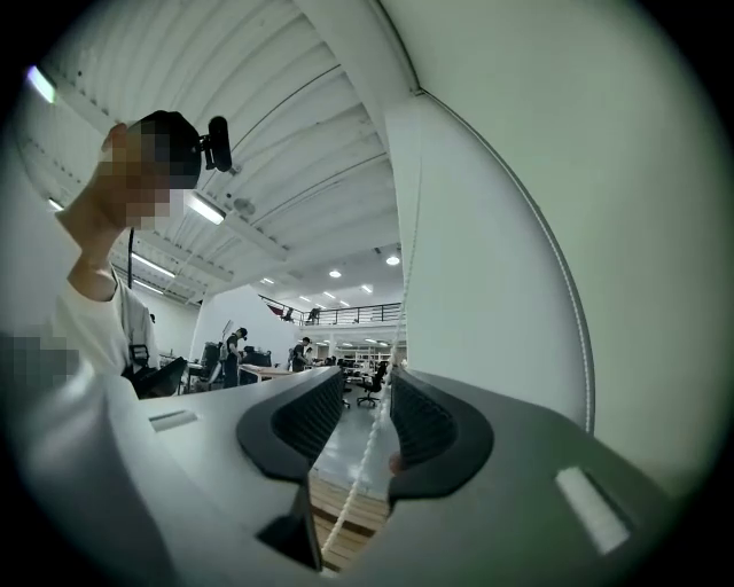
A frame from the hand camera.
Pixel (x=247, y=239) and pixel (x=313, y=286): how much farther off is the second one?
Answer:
2.75 m.
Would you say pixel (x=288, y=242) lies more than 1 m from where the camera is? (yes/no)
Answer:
Yes.
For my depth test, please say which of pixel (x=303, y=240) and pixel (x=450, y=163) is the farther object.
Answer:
Pixel (x=303, y=240).
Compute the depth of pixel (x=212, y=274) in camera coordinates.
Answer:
2.70 m.
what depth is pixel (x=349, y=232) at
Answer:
1.93 m.
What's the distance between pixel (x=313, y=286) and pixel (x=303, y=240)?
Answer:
2.55 m.
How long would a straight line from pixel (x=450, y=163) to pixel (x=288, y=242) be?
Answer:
2.31 m.
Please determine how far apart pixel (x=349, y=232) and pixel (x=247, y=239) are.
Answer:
1.26 m.
